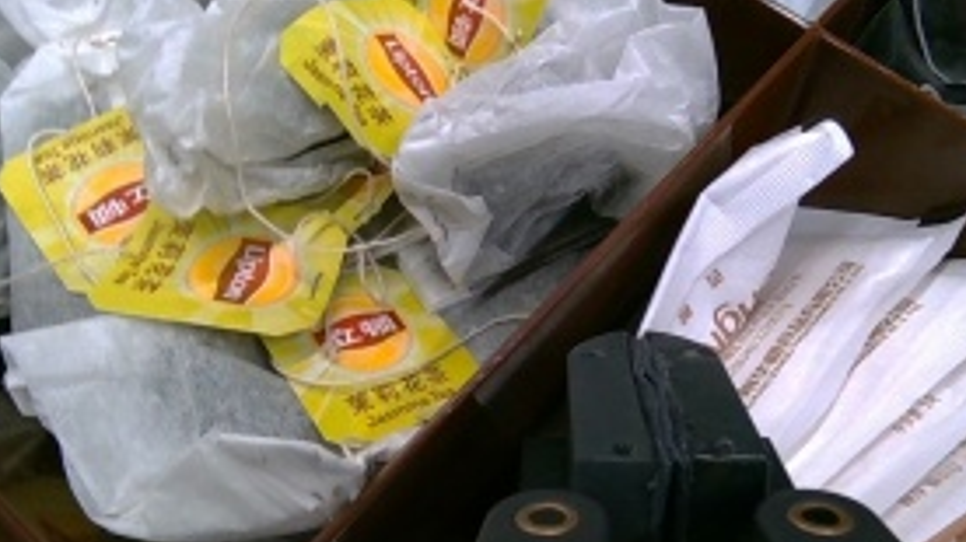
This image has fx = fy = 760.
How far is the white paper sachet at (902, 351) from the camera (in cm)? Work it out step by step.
Actual size ≈ 1.2 cm
Edge pixels: (878, 324), (931, 385)
Size in pixels = √((931 − 878)² + (385 − 324)²) = 81 px
Depth = focal length × actual size ÷ size in pixels = 760 × 1.2 ÷ 81 = 11.3 cm
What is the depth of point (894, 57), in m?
0.14
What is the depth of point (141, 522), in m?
0.09
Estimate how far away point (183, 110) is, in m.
0.10
